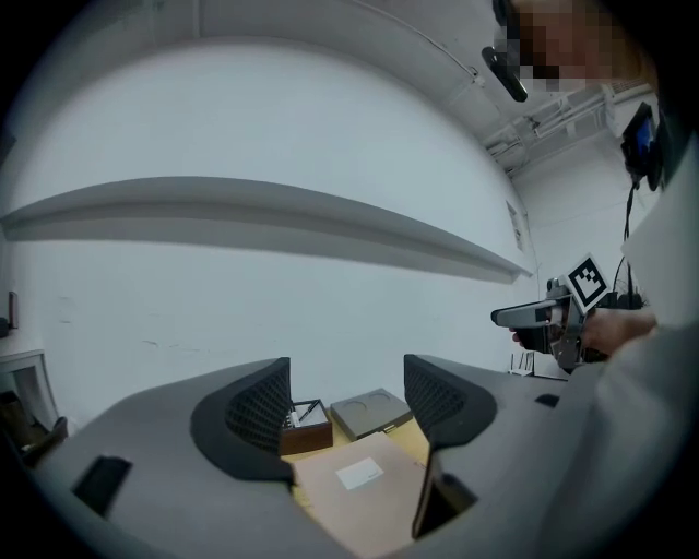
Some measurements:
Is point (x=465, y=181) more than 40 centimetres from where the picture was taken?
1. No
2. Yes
2
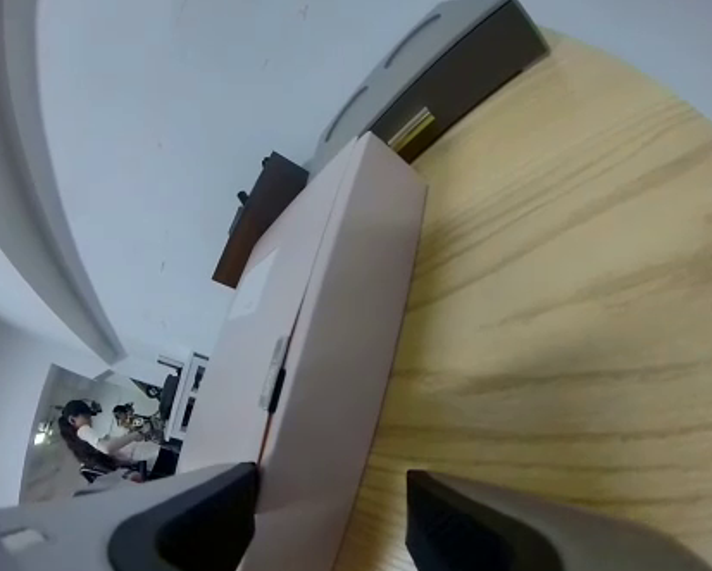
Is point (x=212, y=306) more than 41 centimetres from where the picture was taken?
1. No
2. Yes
2
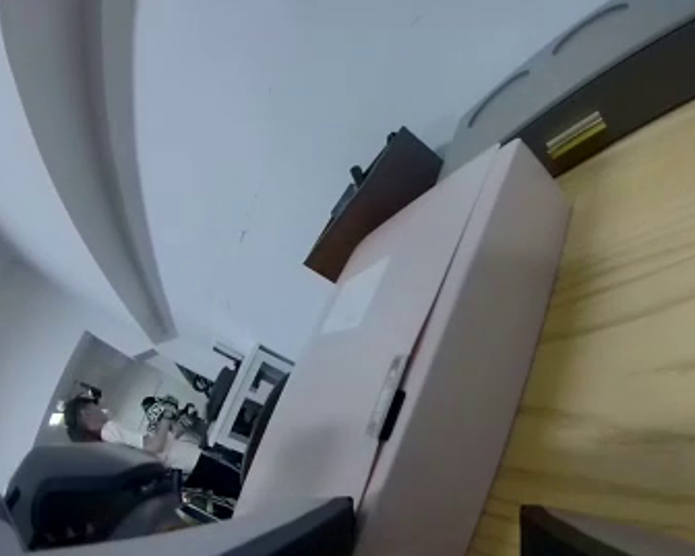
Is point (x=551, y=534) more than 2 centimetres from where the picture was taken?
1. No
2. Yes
2
